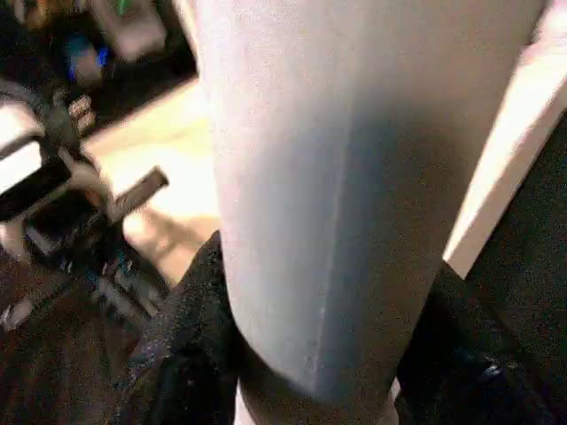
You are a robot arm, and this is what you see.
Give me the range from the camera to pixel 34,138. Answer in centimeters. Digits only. 18.7
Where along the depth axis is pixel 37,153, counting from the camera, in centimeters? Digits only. 18.5
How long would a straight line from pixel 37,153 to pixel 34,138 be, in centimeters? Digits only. 0.9
